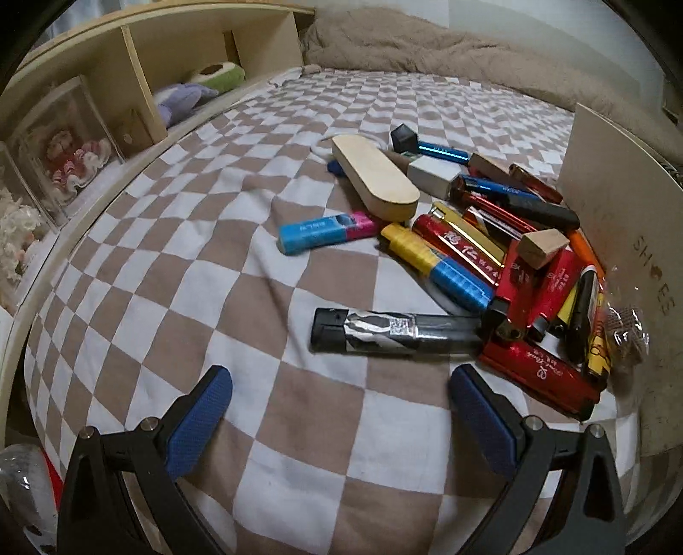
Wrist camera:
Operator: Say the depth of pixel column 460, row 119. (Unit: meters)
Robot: 0.333
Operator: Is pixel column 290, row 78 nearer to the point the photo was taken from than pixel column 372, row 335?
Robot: no
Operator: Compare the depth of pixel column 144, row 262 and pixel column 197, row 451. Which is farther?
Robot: pixel column 144, row 262
